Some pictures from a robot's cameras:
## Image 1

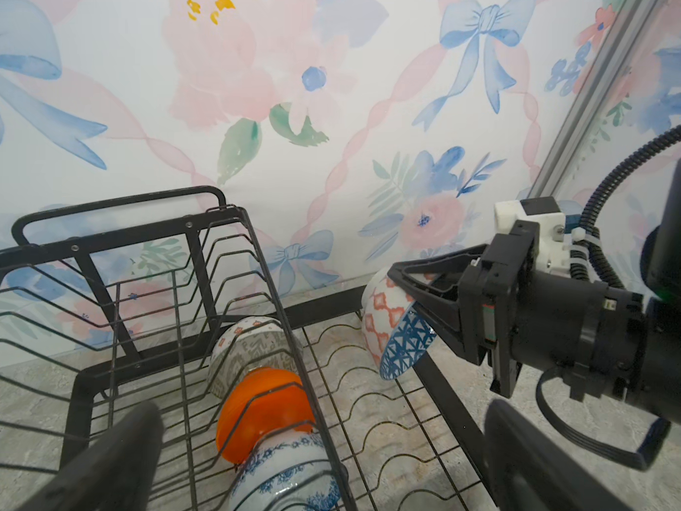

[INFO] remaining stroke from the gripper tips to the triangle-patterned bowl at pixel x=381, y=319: 15.2 cm
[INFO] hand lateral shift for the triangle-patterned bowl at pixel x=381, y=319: 5.0 cm right
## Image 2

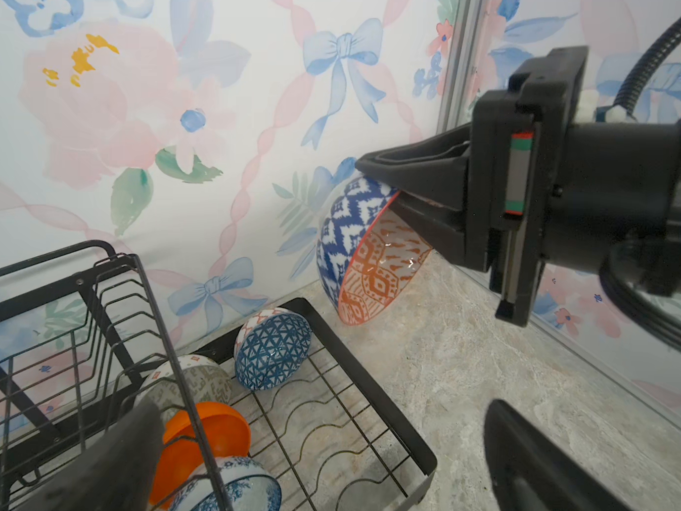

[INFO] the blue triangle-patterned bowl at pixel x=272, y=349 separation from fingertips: 38.8 cm
